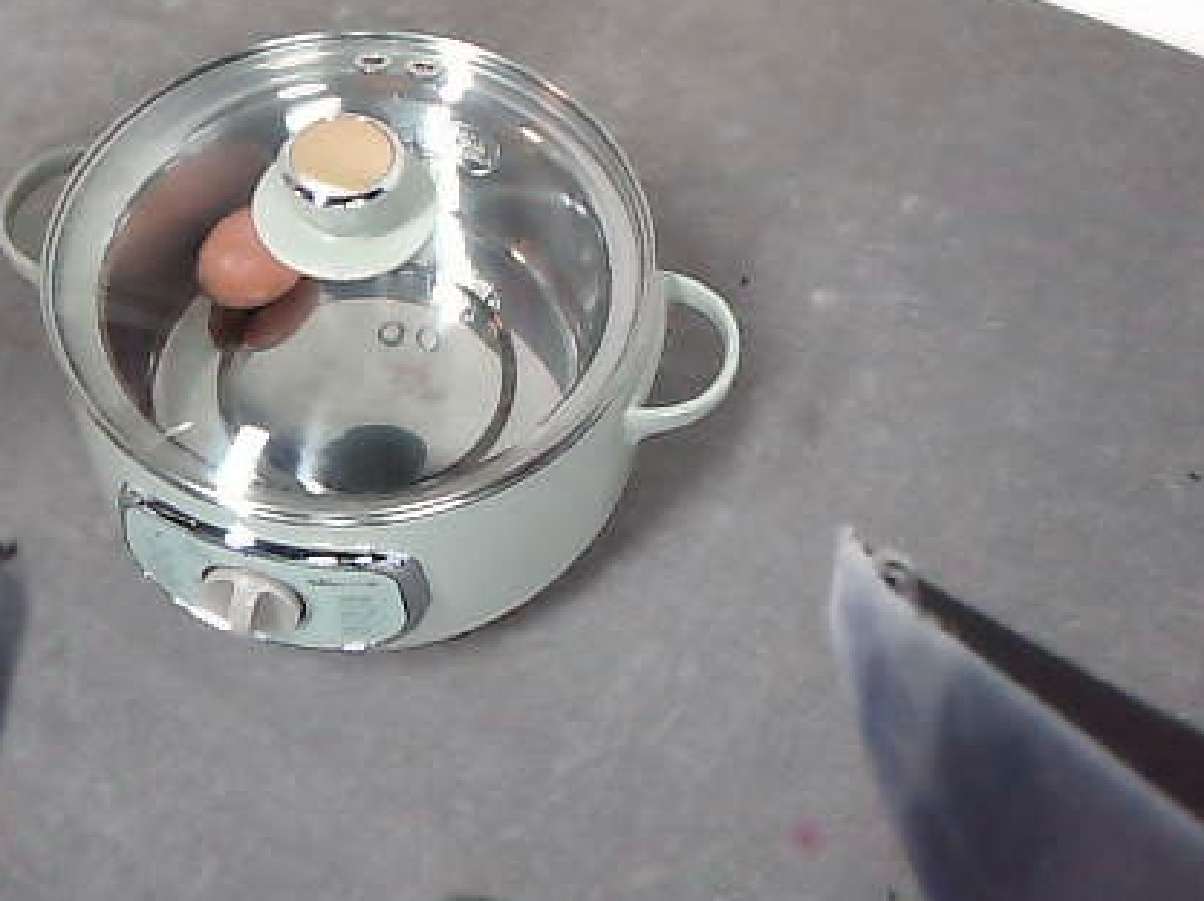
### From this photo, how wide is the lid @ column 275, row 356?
About 0.235 m.

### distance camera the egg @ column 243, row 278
About 0.571 m.

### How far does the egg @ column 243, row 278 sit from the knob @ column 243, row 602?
About 0.158 m.

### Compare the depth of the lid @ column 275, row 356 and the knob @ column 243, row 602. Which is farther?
The lid.

